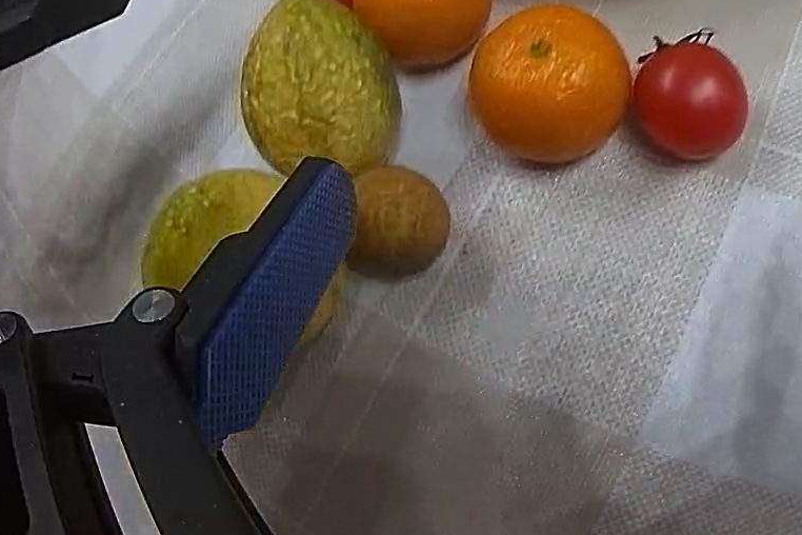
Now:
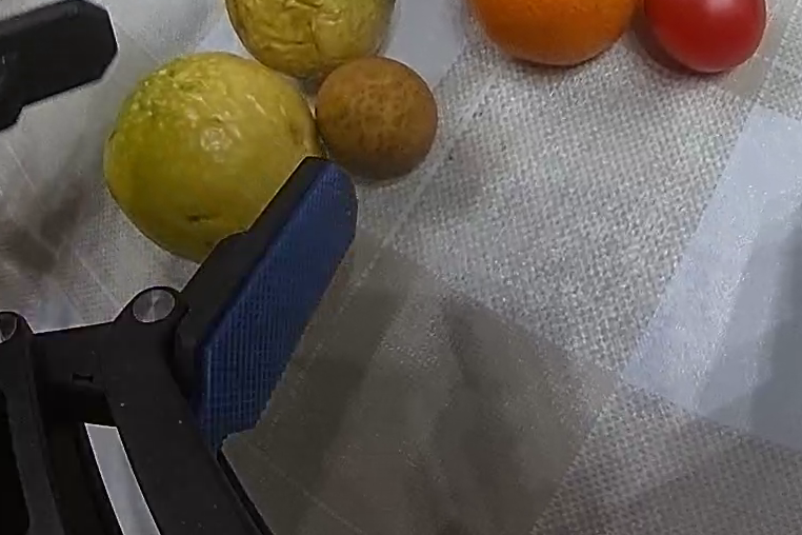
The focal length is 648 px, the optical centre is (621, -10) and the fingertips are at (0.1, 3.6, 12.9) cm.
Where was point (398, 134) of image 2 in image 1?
[415, 236]
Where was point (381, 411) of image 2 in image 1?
[417, 485]
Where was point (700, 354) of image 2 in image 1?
[706, 416]
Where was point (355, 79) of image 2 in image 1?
[371, 189]
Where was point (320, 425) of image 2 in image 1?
[366, 505]
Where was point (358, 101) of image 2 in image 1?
[376, 209]
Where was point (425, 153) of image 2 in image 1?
[441, 249]
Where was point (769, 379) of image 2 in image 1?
[773, 434]
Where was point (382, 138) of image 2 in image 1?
[401, 241]
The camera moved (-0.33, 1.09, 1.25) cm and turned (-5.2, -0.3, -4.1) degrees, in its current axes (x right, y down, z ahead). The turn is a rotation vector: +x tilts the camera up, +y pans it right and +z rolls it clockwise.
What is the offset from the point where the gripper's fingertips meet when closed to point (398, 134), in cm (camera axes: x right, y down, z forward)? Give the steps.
In image 1: (415, 236)
Lens distortion: too large to triangulate
Depth: about 14.1 cm
Right of the camera: about -5.2 cm
Down from the camera: about 3.3 cm
From the fingertips = (right, down, depth) - fingertips = (-5.2, 3.3, 14.1) - (0.1, 3.6, 12.9) = (-5.3, -0.3, 1.2) cm
Between the fingers? no
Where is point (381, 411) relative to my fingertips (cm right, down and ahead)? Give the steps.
In image 1: (417, 485)
Lens distortion: too large to triangulate
Depth: about 12.0 cm
Right of the camera: about -5.6 cm
Down from the camera: about 9.8 cm
From the fingertips = (right, down, depth) - fingertips = (-5.6, 9.8, 12.0) - (0.1, 3.6, 12.9) = (-5.7, 6.2, -0.9) cm
Between the fingers? no
